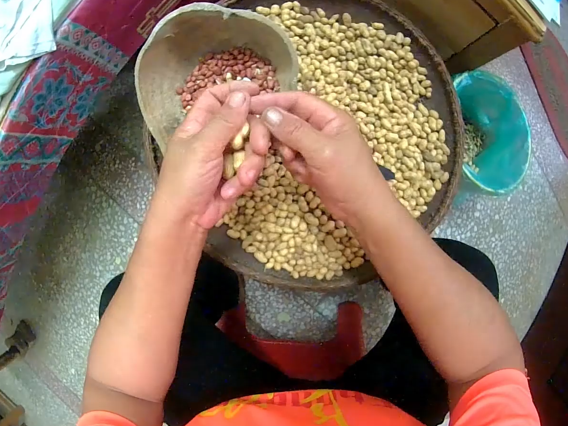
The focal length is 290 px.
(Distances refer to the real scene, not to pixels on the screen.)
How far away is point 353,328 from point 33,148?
0.757 metres

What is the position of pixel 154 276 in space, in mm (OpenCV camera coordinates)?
(-109, 53, 226)

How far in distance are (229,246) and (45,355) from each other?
1031 mm

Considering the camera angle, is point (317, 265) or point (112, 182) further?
point (112, 182)

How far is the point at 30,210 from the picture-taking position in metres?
0.711

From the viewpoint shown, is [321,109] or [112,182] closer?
[321,109]

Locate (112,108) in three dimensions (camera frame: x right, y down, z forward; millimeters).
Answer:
(-478, -312, 699)

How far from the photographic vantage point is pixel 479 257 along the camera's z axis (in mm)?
323

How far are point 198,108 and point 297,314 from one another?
0.646 m

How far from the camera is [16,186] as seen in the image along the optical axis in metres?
0.347

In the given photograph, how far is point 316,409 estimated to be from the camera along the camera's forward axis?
0.260 m

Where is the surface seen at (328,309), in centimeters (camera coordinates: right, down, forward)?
(12.5, 25.8, 76.2)

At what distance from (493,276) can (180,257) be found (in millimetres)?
368

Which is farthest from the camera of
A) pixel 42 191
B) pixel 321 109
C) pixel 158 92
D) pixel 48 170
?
pixel 42 191

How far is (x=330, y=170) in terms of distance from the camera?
22.5cm

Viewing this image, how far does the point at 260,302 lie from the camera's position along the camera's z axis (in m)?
0.758

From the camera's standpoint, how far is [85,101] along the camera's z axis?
15.45 inches

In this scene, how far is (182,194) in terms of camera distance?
21.9 centimetres

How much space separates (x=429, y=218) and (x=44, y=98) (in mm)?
609

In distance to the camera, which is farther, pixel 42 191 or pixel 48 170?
pixel 42 191

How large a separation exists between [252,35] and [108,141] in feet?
1.890

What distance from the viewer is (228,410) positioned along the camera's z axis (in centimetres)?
25.1

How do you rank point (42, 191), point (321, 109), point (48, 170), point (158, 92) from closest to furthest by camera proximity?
point (321, 109)
point (158, 92)
point (48, 170)
point (42, 191)
